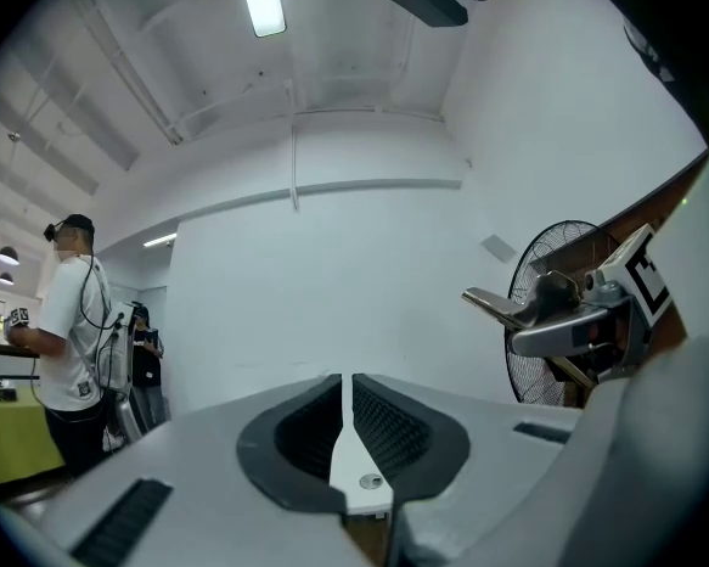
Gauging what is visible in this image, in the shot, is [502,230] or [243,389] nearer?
[243,389]

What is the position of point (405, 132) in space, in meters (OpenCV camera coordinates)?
(0.470, -1.353, 1.357)

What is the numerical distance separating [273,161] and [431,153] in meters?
1.272

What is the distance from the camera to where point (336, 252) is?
3.563ft

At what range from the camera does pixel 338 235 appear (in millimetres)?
1116

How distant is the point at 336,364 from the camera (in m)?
0.925

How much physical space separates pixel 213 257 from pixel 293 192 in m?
0.697

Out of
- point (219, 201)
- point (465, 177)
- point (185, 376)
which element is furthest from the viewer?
point (465, 177)

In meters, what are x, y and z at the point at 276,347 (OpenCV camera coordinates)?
(-0.425, 0.352, 0.926)

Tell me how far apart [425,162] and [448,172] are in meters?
0.198

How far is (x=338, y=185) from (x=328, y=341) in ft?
3.324

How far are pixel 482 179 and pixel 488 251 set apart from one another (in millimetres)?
613

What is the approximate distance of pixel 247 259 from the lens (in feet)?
3.426

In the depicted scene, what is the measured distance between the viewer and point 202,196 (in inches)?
43.29

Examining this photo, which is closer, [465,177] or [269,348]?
[269,348]

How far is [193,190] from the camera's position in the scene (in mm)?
1123

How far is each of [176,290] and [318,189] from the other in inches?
48.11

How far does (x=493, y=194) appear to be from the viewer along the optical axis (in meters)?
1.143

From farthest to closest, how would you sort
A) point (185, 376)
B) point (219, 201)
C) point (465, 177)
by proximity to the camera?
point (465, 177) → point (219, 201) → point (185, 376)

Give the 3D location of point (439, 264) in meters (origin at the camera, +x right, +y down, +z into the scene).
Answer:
(0.537, -0.120, 1.107)

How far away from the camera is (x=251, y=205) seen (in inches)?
45.13

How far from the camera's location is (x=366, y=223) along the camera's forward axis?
3.769 feet

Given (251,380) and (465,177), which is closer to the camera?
(251,380)
